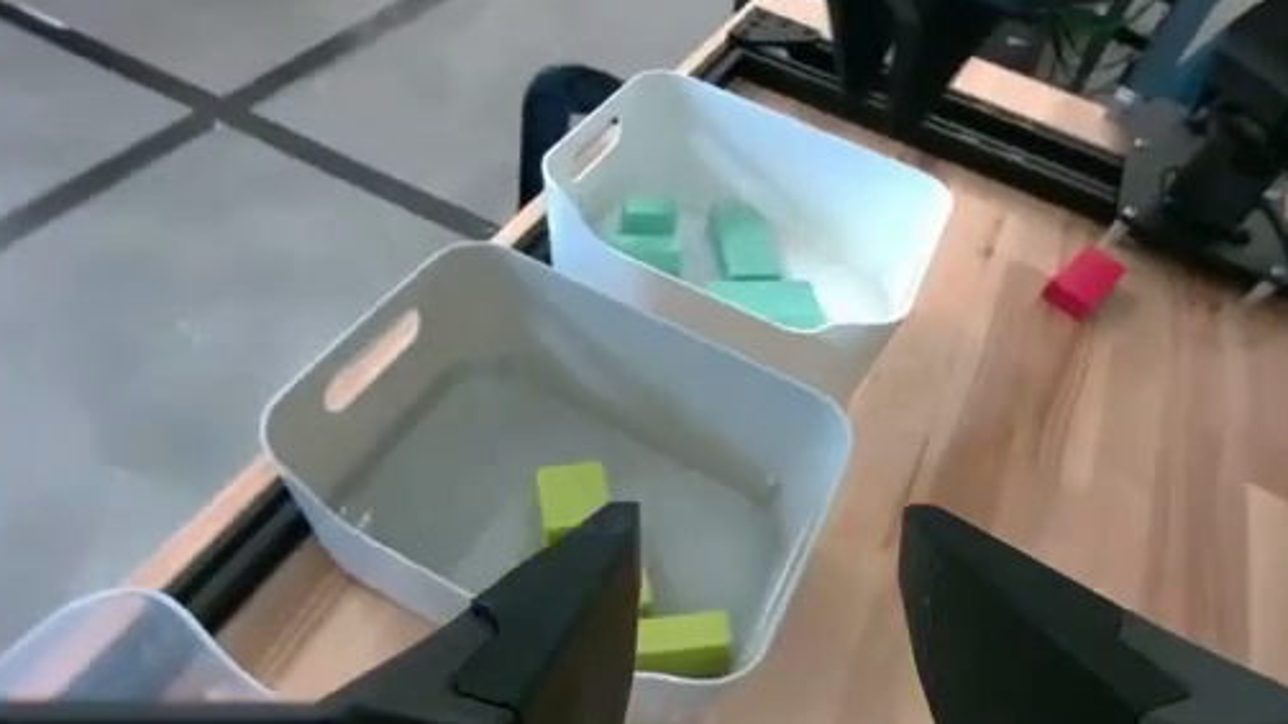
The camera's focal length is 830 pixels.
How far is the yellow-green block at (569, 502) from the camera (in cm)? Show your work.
True span: about 2.8 cm
Edge pixels: (542, 506), (608, 497)
Apparent span = sqrt((608 - 542)^2 + (506 - 497)^2) = 67 px
Distance from the camera = focal length * true span / apparent span = 830 * 2.8 / 67 = 34.7 cm
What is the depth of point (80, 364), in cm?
140.0
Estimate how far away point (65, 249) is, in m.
1.559
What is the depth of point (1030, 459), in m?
0.457
